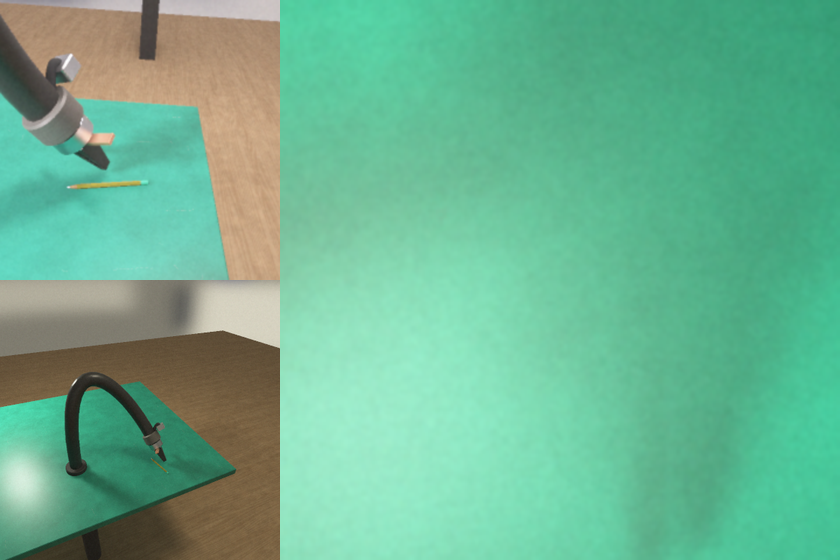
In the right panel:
What's the spatial distance between the spot at pixel x=593, y=289 and the spot at pixel x=370, y=462? (in m)

0.039

What's the depth to the spot at pixel x=593, y=289? (in m)

0.174

Give me the range from the camera to the spot at pixel x=341, y=185. (in m)

0.171

What is the depth value of the spot at pixel x=515, y=466? (in m)

0.161

Tell me the distance between the camera and the spot at pixel x=441, y=558. (in m)

0.154

Report the depth value at the spot at pixel x=370, y=462. (in m)

0.157

What's the distance between the spot at pixel x=341, y=185 and the spot at pixel x=515, y=466? (in m)

0.046

